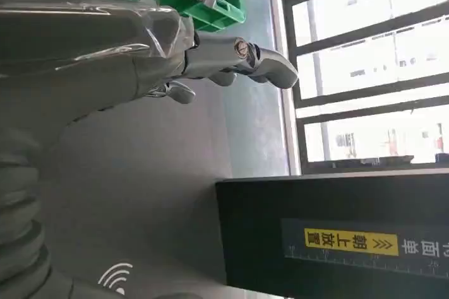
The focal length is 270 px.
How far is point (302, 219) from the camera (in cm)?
24.8
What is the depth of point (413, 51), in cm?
100.3
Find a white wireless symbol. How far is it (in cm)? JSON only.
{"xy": [113, 277], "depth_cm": 18.2}
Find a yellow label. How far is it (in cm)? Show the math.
Pixel: (342, 240)
Edge pixels: (350, 251), (352, 231)
Span in pixels = sqrt((352 - 350)**2 + (251 - 231)**2) = 20 px
Actual span ~ 1.7 cm
Distance = focal length * actual span / span in pixels = 270 * 1.7 / 20 = 22.9 cm
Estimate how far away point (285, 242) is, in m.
0.256
